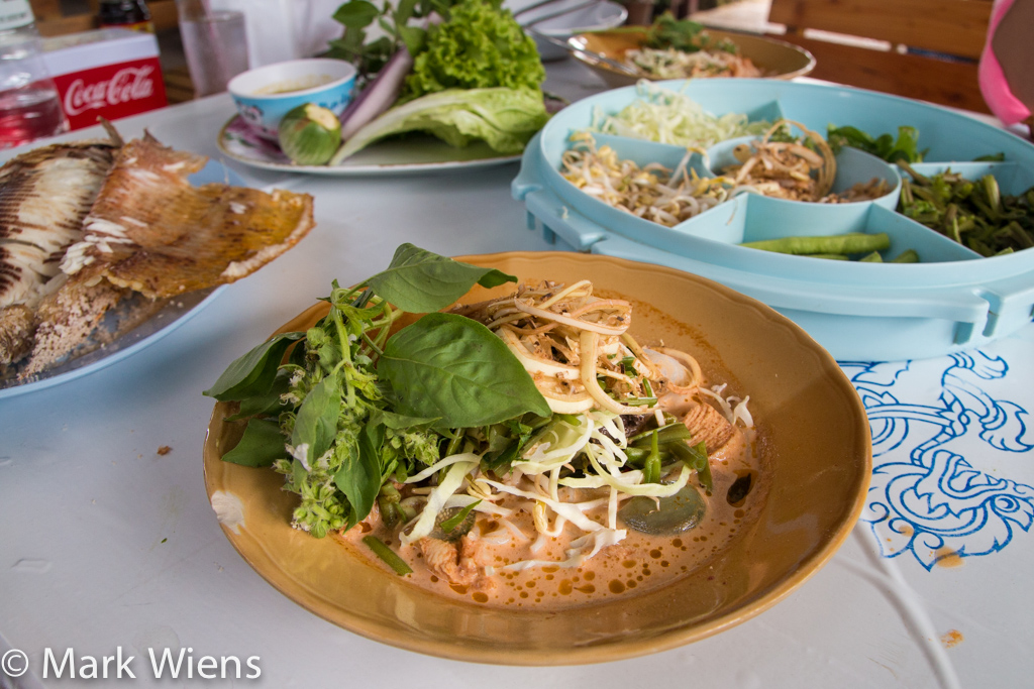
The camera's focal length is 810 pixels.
Longest side of the large tan ceramic plate seen at column 629, row 624 — how long in inches? Reply in plain English.
The longest side of the large tan ceramic plate seen at column 629, row 624 is approximately 8.3 in.

How wide must the gripper open to fit around the green bean seen at column 825, row 244 in inches? Reply in plain English.
In reality, the green bean seen at column 825, row 244 is 0.3 in wide.

I'd like to know the width of the red and white coca-cola box. (in inches) Reply in plain English.
The span of the red and white coca-cola box from edge to edge is 4.3 in.

